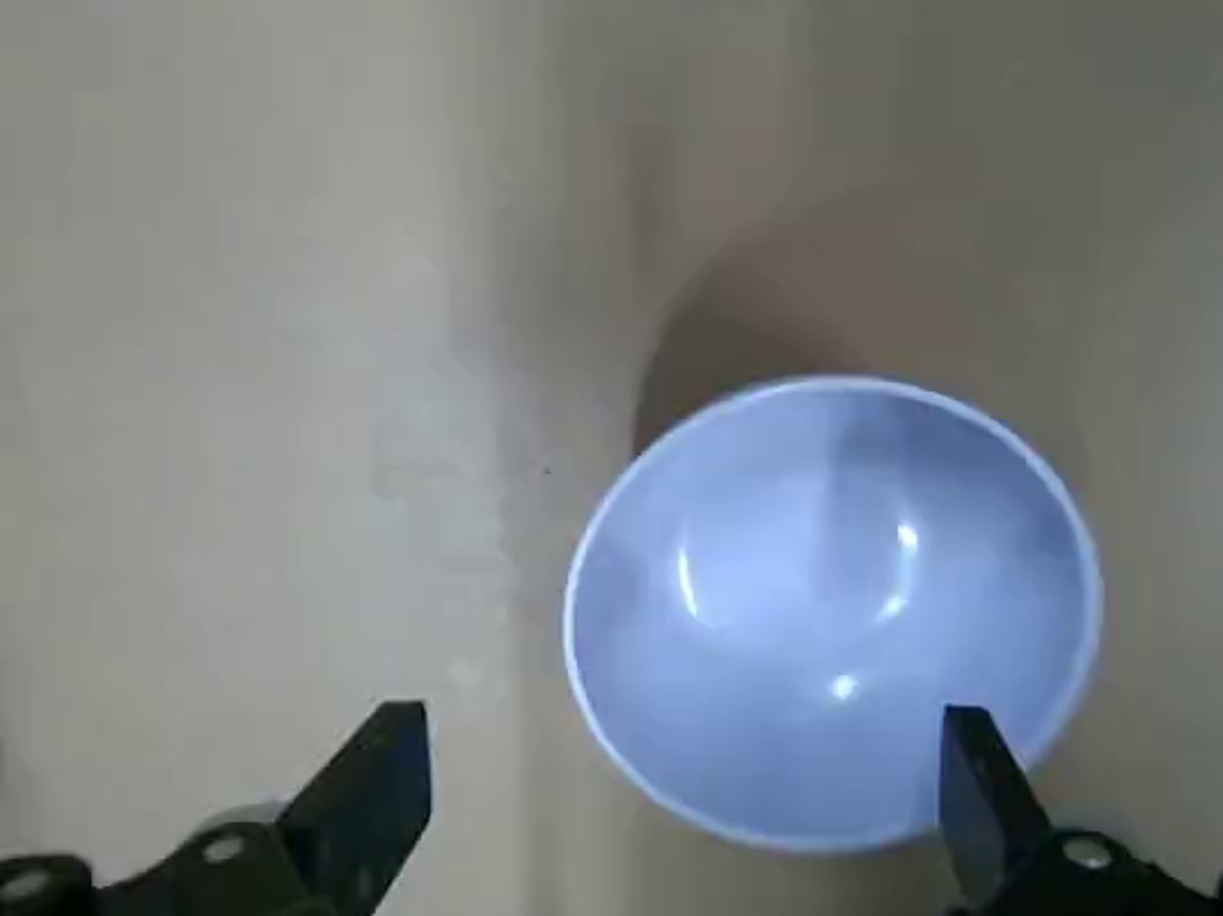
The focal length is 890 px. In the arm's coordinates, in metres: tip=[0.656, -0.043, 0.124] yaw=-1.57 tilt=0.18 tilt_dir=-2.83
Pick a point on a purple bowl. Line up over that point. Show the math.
Purple bowl: pixel (830, 607)
Where the gripper would land: (694, 495)
Offset right in the image ≈ 0.042 m
Offset up in the image ≈ -0.041 m
Image right, in the arm's axes = (cos(yaw), sin(yaw)) = (cos(-1.57), sin(-1.57)) = (0.001, -1.000)
Image up, in the arm's axes = (-sin(yaw), cos(yaw)) = (1.000, 0.001)
Move = offset right * image right + offset up * image up = 0.042 * (0.001, -1.000) + (-0.041) * (1.000, 0.001) = (-0.041, -0.042) m
Target = tip + move = (0.656, -0.043) + (-0.041, -0.042) = (0.615, -0.085) m
Length of the move = sqrt((-0.041)^2 + (-0.042)^2) = 0.059 m
Lined up to begin with (within 0.02 m)? 0.059 >= 0.02, so no
